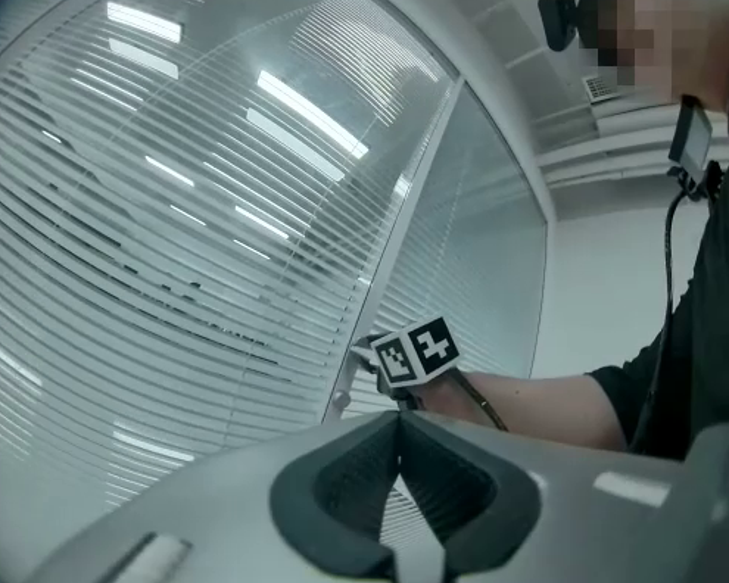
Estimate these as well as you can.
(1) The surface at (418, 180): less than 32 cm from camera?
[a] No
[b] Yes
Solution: [a] No
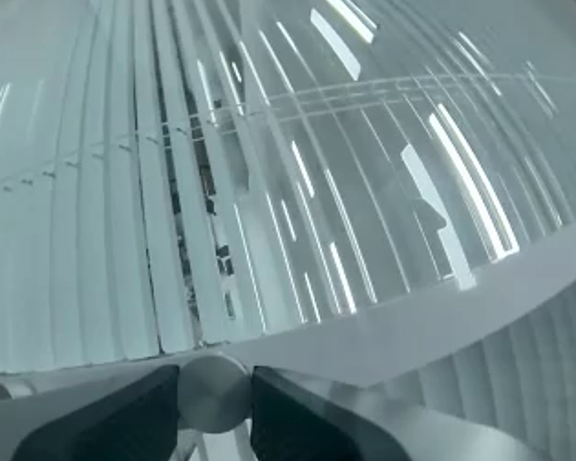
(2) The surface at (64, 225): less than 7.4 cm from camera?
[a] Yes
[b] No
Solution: [b] No
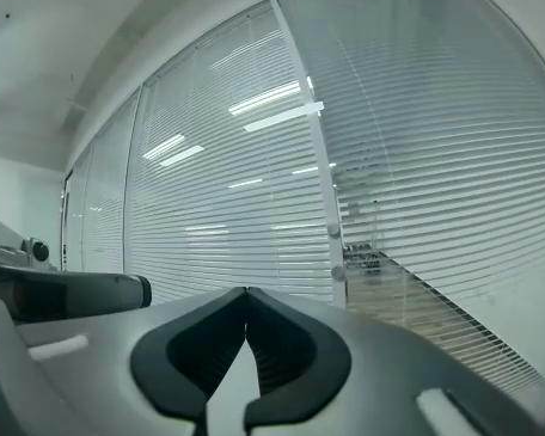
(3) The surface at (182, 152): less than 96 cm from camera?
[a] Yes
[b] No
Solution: [a] Yes
